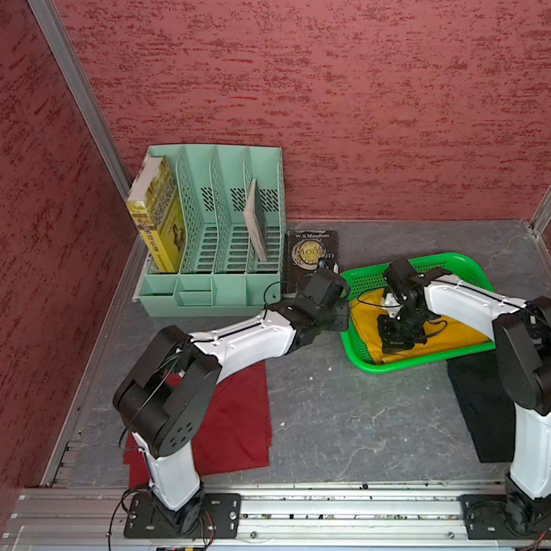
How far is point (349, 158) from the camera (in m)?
1.093
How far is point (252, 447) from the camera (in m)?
0.820
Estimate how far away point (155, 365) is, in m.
0.496
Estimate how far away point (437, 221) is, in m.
1.246
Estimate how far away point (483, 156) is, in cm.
109.6
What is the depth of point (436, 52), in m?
0.883
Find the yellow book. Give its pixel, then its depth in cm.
(154, 208), 94.9 cm
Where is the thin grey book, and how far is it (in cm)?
(254, 212), 99.9 cm
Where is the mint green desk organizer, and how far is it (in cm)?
(221, 275), 100.4 cm
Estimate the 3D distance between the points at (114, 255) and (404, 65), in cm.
87.7
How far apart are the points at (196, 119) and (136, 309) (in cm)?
49.0
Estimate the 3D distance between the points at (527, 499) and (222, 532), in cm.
51.6
